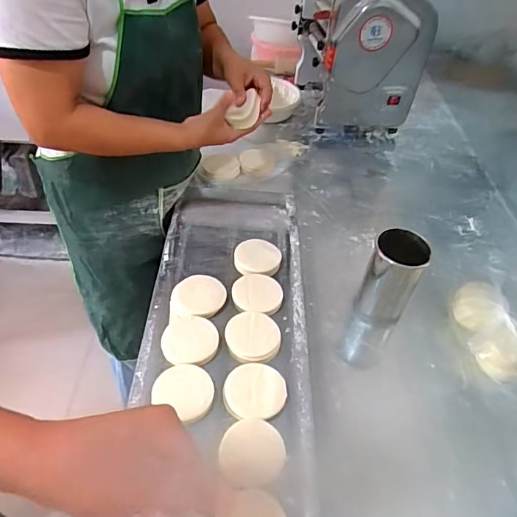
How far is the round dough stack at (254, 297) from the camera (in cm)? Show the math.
Edge pixels: (231, 294), (283, 294)
True size ≈ 9.1 cm
Size in the image = 283 − 231 = 52 px
Focal length ≈ 440 px
Distance from the camera = focal length × true size ÷ size in the image = 440 × 9.1 ÷ 52 = 77.0 cm
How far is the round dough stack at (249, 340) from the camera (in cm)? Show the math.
Edge pixels: (224, 336), (281, 336)
True size ≈ 9.1 cm
Size in the image = 281 − 224 = 57 px
Distance from the camera = focal length × true size ÷ size in the image = 440 × 9.1 ÷ 57 = 70.2 cm
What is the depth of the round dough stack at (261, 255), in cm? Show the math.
Edge pixels: (233, 257), (282, 257)
True size ≈ 9.2 cm
Size in the image = 282 − 233 = 49 px
Distance from the camera = focal length × true size ÷ size in the image = 440 × 9.2 ÷ 49 = 82.6 cm
